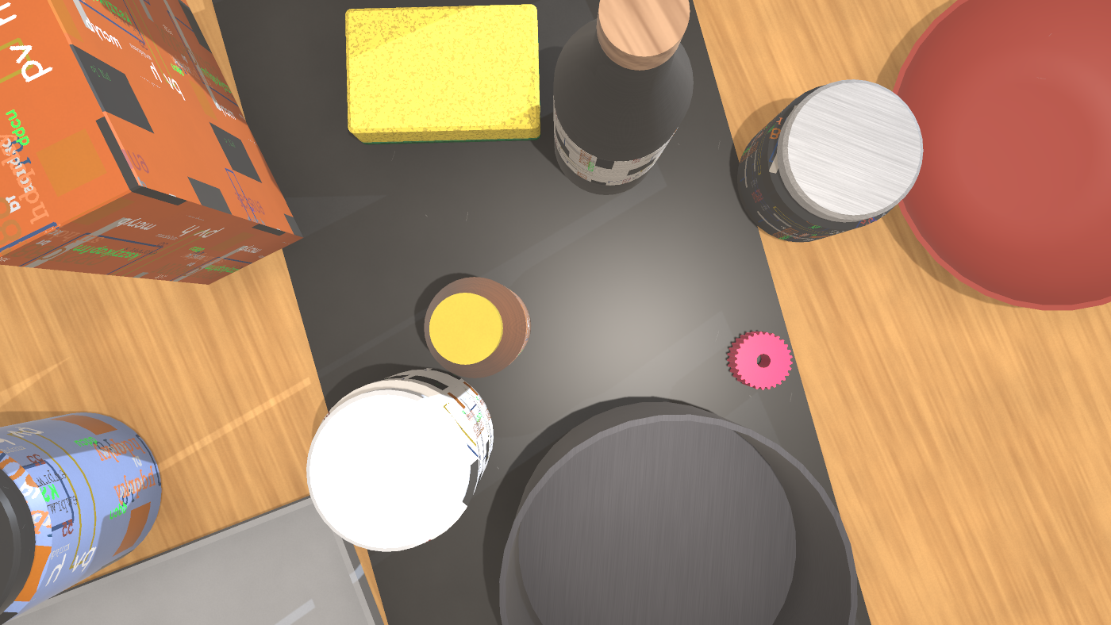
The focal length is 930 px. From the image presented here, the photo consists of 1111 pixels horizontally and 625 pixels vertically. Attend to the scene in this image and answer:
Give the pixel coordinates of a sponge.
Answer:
[443,74]

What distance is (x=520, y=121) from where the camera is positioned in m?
0.501

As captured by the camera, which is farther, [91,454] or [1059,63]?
[1059,63]

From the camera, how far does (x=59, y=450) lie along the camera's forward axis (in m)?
0.454

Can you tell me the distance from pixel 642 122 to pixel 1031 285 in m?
0.274

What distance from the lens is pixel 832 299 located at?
0.539m

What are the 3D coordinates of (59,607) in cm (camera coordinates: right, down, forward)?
(-28.4, 16.9, 53.2)

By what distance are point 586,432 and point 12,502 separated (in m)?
0.261

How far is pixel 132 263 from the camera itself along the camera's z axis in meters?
0.416

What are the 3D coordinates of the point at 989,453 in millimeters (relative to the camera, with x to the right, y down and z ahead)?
(252, 82, 539)

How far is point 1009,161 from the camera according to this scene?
0.536 metres

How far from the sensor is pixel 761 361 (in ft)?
1.755

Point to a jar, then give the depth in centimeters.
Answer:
[831, 162], 43.5 centimeters

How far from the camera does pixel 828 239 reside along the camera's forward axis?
54.0 cm

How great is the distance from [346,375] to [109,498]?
13.7cm

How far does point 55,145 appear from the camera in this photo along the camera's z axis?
0.326 m

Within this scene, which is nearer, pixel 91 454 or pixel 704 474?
pixel 91 454

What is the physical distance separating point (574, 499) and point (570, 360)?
79mm
